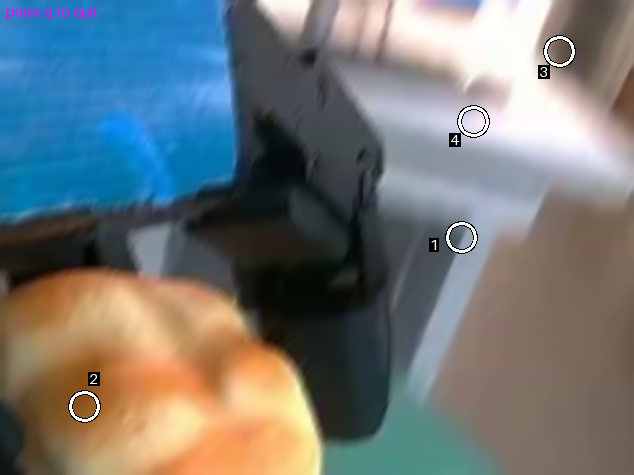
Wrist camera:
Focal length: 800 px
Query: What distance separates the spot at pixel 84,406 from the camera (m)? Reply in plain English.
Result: Its depth is about 0.108 m.
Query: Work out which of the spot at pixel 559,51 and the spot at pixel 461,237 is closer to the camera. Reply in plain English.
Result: The spot at pixel 461,237 is the nearer one.
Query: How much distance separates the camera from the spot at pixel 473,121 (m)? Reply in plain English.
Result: 1.022 m or so.
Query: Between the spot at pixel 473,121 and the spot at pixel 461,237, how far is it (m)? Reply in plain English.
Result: I'd say 0.144 m.
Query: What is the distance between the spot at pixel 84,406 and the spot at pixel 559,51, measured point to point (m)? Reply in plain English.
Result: My estimate is 4.918 m.
